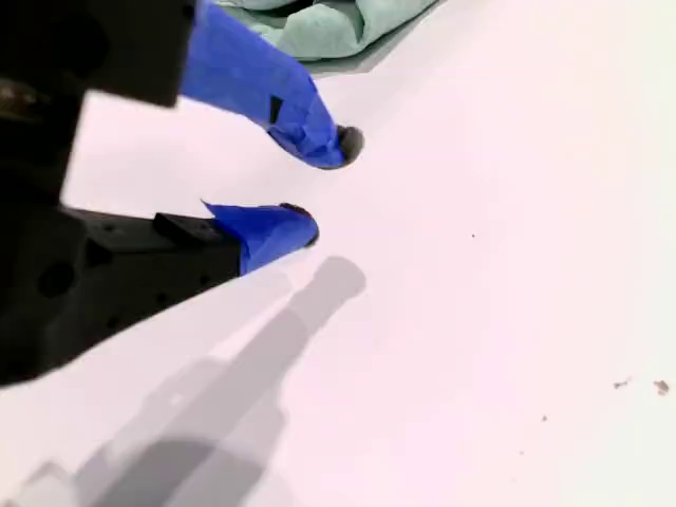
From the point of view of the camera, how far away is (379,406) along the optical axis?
0.094m

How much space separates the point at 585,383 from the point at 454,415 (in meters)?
0.026

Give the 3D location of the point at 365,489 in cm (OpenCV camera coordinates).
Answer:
(0.5, 4.7, 8.4)

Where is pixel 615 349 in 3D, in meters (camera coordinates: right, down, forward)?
(0.055, 0.018, 0.083)

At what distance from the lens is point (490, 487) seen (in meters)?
0.077

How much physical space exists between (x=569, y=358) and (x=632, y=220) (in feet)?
0.127

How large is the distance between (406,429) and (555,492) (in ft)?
0.095

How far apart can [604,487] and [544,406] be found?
1.6 cm

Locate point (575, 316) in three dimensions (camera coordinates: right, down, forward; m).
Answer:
(0.050, 0.012, 0.089)

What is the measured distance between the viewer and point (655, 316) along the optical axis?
0.273 ft

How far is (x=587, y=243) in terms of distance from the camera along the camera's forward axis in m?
0.099

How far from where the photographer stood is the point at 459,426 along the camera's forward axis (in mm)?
85

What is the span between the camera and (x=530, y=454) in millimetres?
77

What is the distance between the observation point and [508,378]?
0.087 m

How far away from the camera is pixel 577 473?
7.3cm

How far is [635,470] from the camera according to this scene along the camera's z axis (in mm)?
70

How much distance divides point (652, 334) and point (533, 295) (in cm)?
2.3

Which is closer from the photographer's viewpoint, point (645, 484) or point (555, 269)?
point (645, 484)

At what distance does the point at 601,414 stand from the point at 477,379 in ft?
0.075
